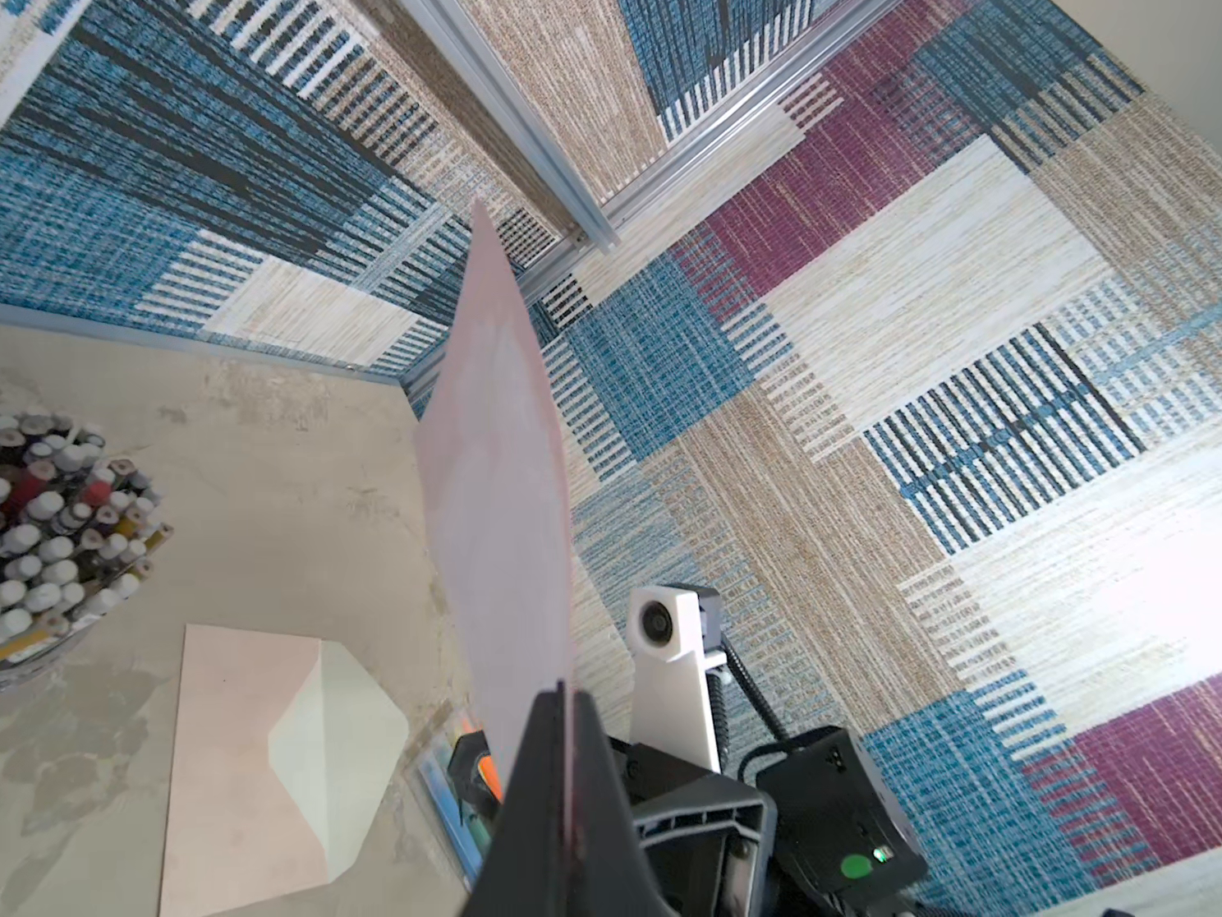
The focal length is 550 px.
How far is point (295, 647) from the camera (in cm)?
45.6
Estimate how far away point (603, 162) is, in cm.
70.6
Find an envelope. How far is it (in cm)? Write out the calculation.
Location: (252, 751)
Opposite edges: (171, 769), (385, 790)
Apparent size = √((385 − 171)² + (790 − 769)²) = 215 px
Real size ≈ 16.3 cm
Depth = focal length × real size ÷ apparent size = 550 × 16.3 ÷ 215 = 41.7 cm
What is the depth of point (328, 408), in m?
0.66
